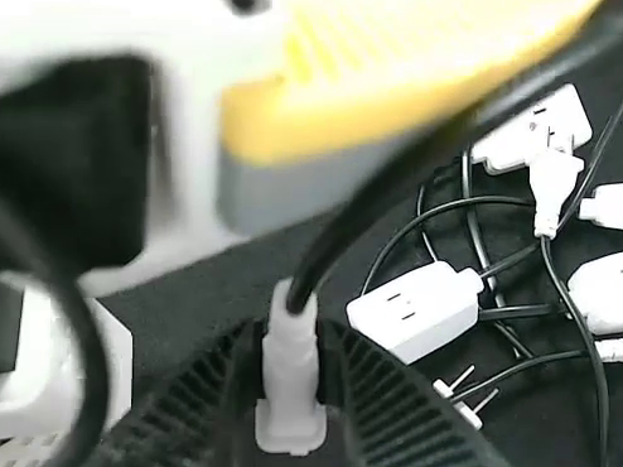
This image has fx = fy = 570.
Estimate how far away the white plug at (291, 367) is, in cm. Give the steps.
Real size ~ 1.2 cm
Edges: (262, 367), (318, 367)
Apparent size = 318 - 262 = 56 px
Distance from the camera = focal length * real size / apparent size = 570 * 1.2 / 56 = 12.2 cm
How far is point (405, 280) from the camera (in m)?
0.24
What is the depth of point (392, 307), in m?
0.23
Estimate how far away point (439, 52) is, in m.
0.07
